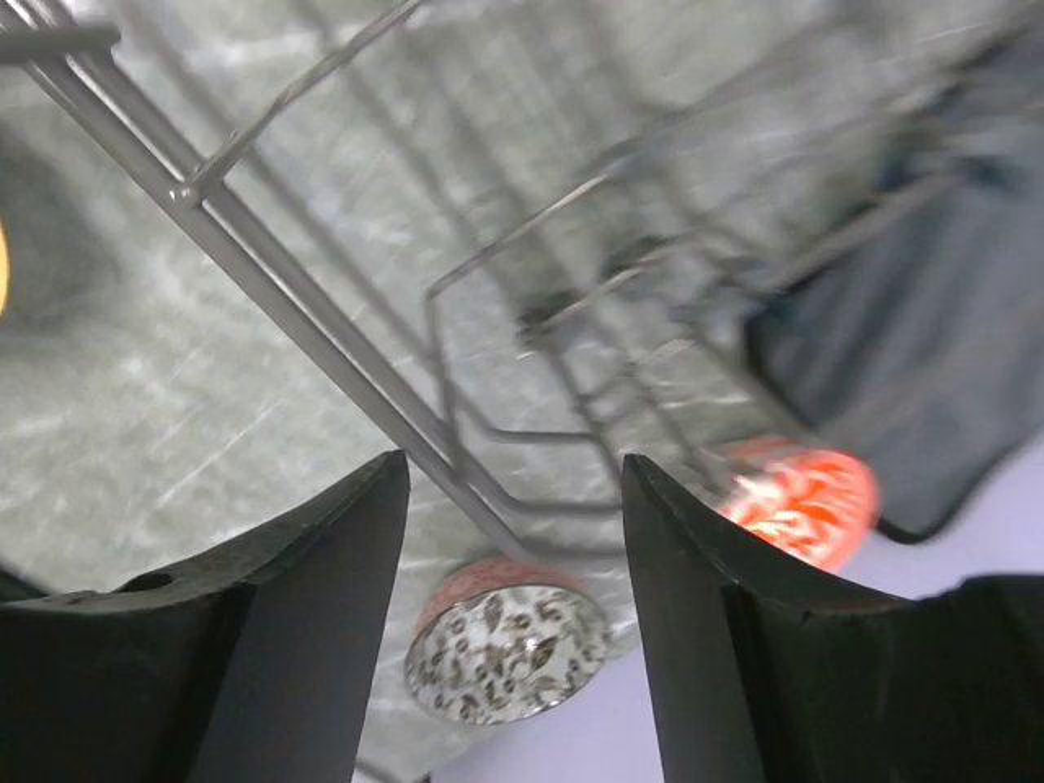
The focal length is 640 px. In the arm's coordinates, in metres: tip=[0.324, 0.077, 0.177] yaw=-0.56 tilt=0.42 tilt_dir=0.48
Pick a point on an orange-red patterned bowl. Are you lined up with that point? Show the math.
Orange-red patterned bowl: pixel (800, 498)
Going straight down, the gripper lands at: (445, 249)
Offset right in the picture ≈ 0.203 m
Offset up in the picture ≈ -0.166 m
Picture right, in the arm's axes = (cos(yaw), sin(yaw)) = (cos(-0.56), sin(-0.56)) = (0.847, -0.531)
Picture up, in the arm's axes = (-sin(yaw), cos(yaw)) = (0.531, 0.847)
Move = offset right × picture right + offset up × picture up = 0.203 × (0.847, -0.531) + (-0.166) × (0.531, 0.847) = (0.084, -0.248) m
Target = tip + move = (0.324, 0.077) + (0.084, -0.248) = (0.408, -0.171) m
Distance to move = √(0.084² + (-0.248)²) = 0.262 m
Lined up (within 0.02 m)? 0.262 ≥ 0.02, so no
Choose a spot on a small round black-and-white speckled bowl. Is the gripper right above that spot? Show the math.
Small round black-and-white speckled bowl: pixel (508, 654)
Going straight down, the gripper lands at: (445, 249)
Offset right in the picture ≈ 0.018 m
Offset up in the picture ≈ -0.262 m
Picture right, in the arm's axes = (cos(yaw), sin(yaw)) = (cos(-0.56), sin(-0.56)) = (0.847, -0.531)
Picture up, in the arm's axes = (-sin(yaw), cos(yaw)) = (0.531, 0.847)
Move = offset right × picture right + offset up × picture up = 0.018 × (0.847, -0.531) + (-0.262) × (0.531, 0.847) = (-0.124, -0.231) m
Target = tip + move = (0.324, 0.077) + (-0.124, -0.231) = (0.200, -0.154) m
Distance to move = √((-0.124)² + (-0.231)²) = 0.262 m
Lined up (within 0.02 m)? 0.262 ≥ 0.02, so no
